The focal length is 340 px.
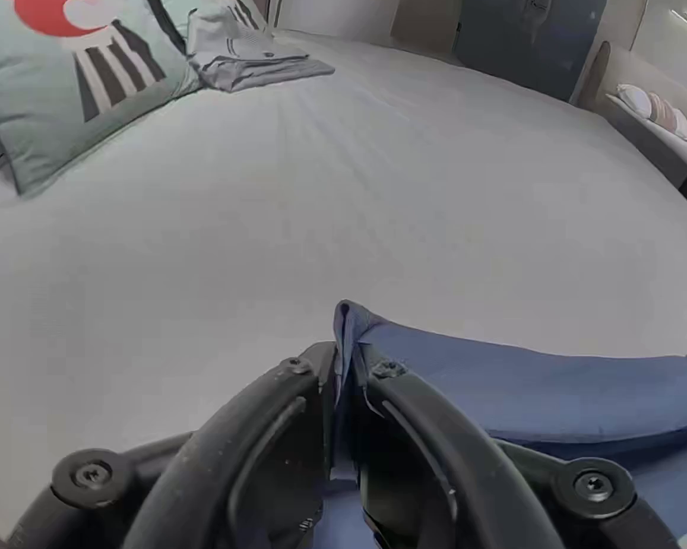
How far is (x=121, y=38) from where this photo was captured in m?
0.357

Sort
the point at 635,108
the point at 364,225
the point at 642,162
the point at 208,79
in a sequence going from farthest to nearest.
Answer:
the point at 635,108
the point at 642,162
the point at 208,79
the point at 364,225

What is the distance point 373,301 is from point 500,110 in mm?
767

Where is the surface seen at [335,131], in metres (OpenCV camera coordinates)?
(-0.014, -0.227, 0.505)

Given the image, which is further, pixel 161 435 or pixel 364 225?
pixel 364 225

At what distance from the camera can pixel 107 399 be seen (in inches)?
7.90

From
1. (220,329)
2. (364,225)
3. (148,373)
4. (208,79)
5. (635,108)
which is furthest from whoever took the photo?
(635,108)

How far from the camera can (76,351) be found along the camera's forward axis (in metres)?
0.215

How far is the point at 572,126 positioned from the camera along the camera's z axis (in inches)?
33.33

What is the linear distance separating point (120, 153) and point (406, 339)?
16.98 inches

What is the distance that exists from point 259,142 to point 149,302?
29.2cm

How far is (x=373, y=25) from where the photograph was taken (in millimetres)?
2147

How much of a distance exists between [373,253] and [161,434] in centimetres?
25.3

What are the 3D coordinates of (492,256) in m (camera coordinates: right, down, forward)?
(0.173, -0.016, 0.370)

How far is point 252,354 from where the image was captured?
253 mm

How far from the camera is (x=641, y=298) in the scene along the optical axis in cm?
36.0

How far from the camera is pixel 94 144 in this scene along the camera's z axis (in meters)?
0.369

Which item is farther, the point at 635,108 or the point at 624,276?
the point at 635,108

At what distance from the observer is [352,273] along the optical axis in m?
0.323

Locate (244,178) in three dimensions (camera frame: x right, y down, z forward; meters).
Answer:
(-0.122, -0.115, 0.391)

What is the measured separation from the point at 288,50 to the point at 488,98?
1.917 feet

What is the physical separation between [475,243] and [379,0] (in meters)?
2.605

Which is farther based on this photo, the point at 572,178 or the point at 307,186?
the point at 572,178
